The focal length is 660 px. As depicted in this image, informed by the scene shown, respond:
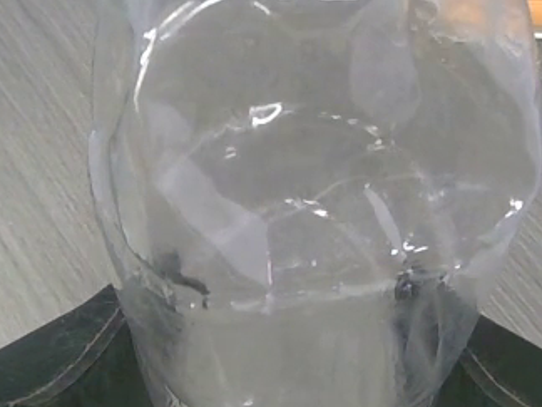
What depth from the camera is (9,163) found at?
398mm

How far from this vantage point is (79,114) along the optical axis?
0.410 m

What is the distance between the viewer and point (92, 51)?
427 mm

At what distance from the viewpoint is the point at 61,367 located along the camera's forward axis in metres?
0.086

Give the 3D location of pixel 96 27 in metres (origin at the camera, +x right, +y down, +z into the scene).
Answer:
(-0.114, -0.115, 0.432)

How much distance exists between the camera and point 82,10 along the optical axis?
439 mm

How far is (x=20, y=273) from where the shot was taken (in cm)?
37.3

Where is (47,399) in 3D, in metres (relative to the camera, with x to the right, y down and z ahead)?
(-0.025, 0.022, 0.075)

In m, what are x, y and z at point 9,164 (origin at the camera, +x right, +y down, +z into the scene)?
(-0.156, -0.023, 0.397)

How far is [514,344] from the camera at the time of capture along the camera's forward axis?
0.307ft

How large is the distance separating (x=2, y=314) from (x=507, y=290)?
0.282m

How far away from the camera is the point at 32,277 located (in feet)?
1.220

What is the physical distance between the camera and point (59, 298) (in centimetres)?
36.7

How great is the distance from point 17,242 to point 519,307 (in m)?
0.288
